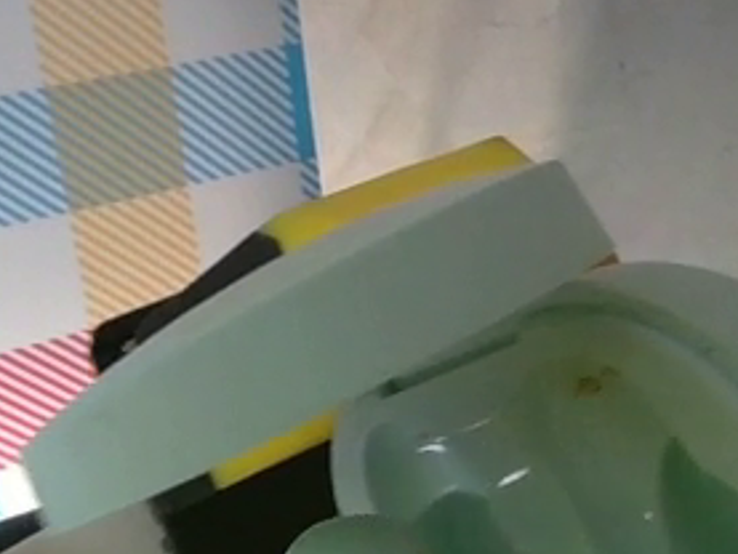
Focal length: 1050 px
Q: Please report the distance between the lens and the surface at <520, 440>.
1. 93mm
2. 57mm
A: 1. 93mm
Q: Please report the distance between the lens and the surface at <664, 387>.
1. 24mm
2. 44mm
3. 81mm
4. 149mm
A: 3. 81mm
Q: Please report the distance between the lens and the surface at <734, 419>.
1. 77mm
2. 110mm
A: 1. 77mm
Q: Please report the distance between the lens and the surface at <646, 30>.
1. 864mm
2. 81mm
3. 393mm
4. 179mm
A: 3. 393mm
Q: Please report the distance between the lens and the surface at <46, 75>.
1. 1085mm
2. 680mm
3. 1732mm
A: 2. 680mm
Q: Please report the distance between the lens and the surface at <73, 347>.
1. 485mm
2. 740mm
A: 2. 740mm
